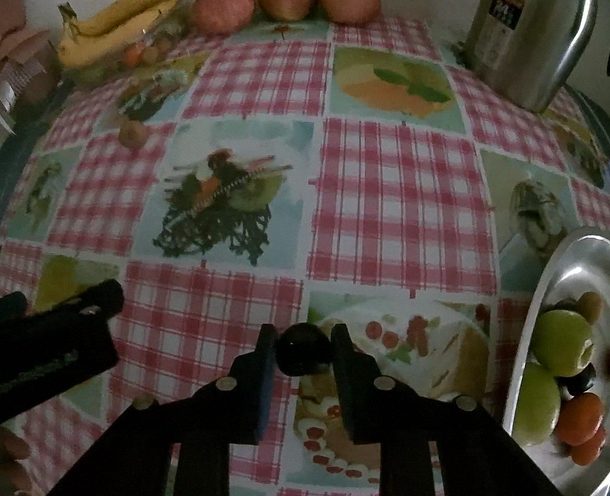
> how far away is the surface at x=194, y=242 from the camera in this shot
around 0.163 m
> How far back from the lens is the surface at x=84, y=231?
around 0.173 m
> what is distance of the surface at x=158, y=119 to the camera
around 0.205 m
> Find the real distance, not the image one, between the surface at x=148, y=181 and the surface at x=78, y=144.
around 0.147 m
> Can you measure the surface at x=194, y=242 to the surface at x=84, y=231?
around 0.114 m
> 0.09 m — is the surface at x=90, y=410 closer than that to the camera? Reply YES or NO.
NO
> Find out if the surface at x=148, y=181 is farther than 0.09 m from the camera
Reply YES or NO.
YES
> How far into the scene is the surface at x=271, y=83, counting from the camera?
around 0.206 m
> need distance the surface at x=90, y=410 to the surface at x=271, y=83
around 0.296 m
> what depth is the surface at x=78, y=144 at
around 0.211 m
